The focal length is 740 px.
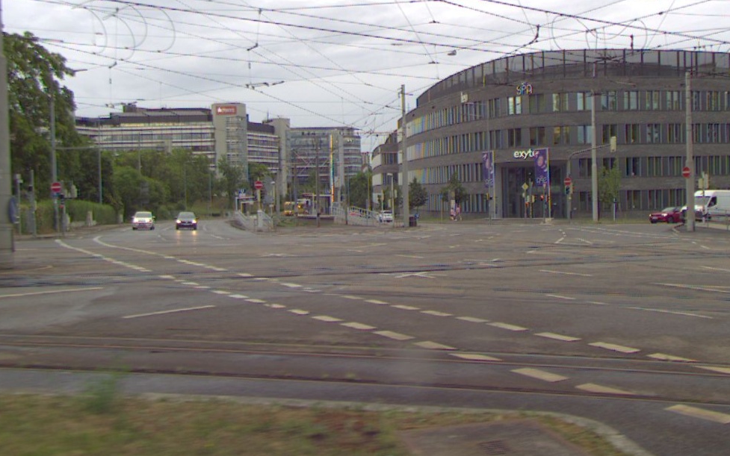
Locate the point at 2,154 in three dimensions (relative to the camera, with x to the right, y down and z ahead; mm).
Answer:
(-7959, -1551, 15929)

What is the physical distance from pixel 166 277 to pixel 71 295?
9.00ft

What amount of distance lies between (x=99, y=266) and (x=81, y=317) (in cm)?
715

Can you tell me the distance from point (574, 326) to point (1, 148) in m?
13.0

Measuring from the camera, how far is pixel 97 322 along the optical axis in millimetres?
8716

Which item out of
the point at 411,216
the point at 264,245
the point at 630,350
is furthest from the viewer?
the point at 411,216

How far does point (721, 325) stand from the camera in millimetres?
9051

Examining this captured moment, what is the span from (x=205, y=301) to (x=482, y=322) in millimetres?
3947

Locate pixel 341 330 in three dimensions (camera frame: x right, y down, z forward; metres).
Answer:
(-0.27, 1.08, 8.15)

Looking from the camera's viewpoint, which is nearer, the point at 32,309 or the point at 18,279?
the point at 32,309

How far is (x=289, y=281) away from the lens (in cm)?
1325

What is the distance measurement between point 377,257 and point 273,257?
2755 millimetres

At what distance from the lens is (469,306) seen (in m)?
10.3

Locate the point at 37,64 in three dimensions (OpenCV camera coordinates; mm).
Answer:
(-26452, -12666, 58375)

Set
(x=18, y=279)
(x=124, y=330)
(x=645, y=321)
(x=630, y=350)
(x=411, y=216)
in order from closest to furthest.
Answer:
1. (x=630, y=350)
2. (x=124, y=330)
3. (x=645, y=321)
4. (x=18, y=279)
5. (x=411, y=216)

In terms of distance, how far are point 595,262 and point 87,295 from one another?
11538 millimetres

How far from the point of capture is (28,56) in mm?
62319

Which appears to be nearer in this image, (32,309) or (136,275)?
(32,309)

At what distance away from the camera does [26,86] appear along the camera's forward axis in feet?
186

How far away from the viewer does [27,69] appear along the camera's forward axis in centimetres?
5738

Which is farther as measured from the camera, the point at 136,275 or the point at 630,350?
the point at 136,275

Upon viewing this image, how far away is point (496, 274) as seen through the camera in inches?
575

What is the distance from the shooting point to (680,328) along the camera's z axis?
874 cm
